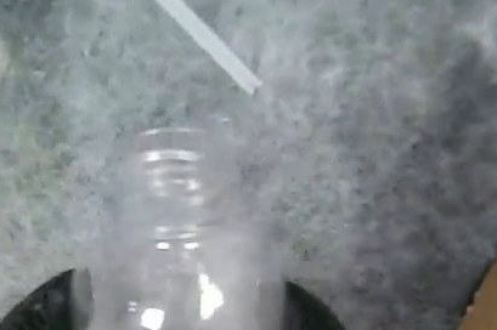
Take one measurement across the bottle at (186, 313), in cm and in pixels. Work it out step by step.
Actual span ≈ 4.0 cm
Opposite edges: (92, 307), (278, 320)
Apparent span = √((278 - 92)² + (320 - 307)²) = 186 px
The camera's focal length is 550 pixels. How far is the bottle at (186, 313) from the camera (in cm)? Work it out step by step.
Depth = focal length × actual span / apparent span = 550 × 4.0 / 186 = 11.8 cm
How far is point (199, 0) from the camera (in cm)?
10.4
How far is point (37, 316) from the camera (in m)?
0.111
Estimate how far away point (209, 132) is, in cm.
11.5
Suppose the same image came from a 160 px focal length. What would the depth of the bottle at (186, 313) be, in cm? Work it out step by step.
Depth = focal length × actual span / apparent span = 160 × 4.0 / 186 = 3.4 cm
